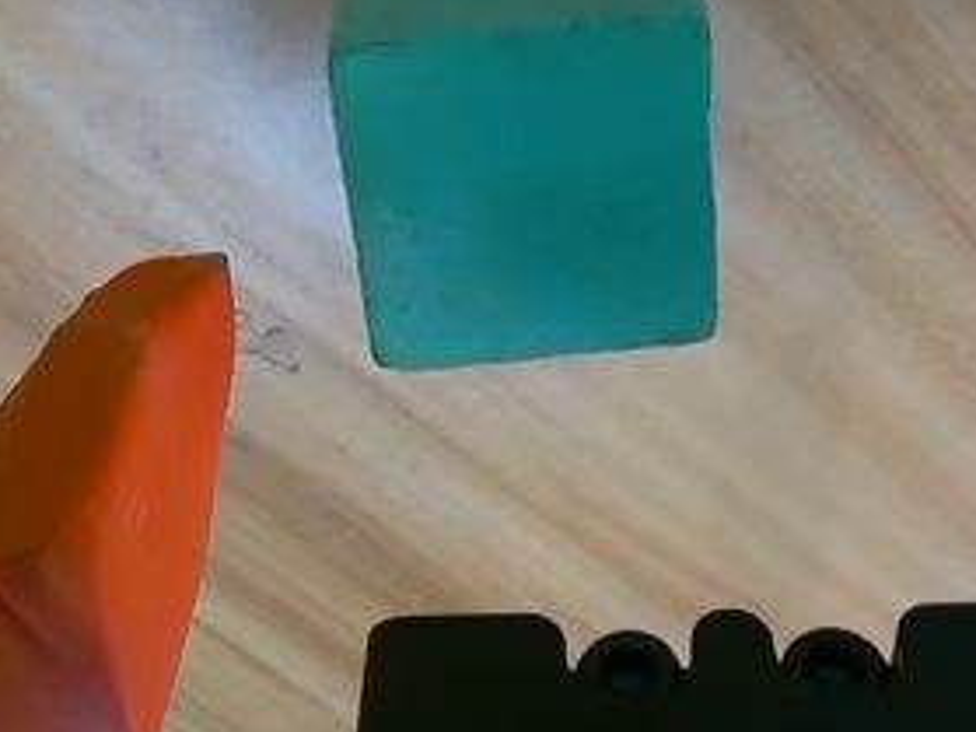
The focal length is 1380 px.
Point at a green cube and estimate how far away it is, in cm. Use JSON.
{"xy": [522, 75], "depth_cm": 14.5}
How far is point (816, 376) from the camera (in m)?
0.212
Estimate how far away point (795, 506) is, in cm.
22.3
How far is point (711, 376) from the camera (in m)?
0.211
